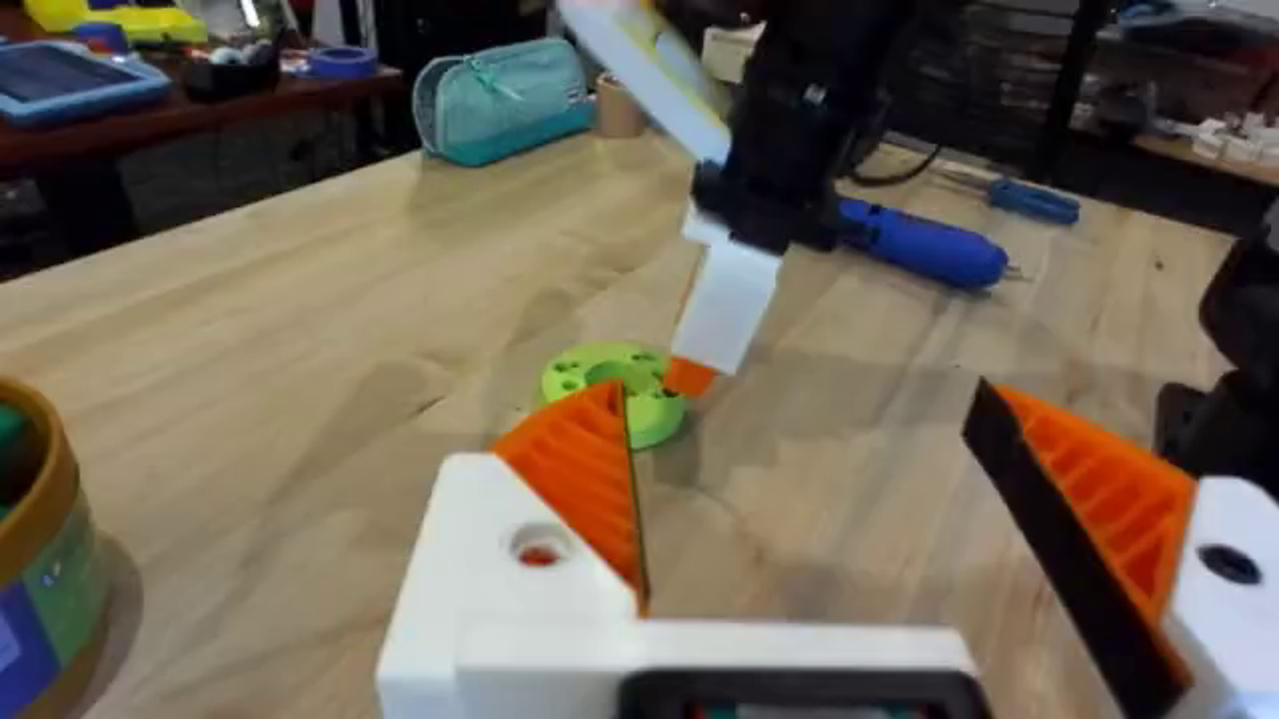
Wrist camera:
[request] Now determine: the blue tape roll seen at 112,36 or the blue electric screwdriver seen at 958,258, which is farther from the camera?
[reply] the blue tape roll
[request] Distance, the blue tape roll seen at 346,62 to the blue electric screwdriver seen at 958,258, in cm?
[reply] ~121.0 cm
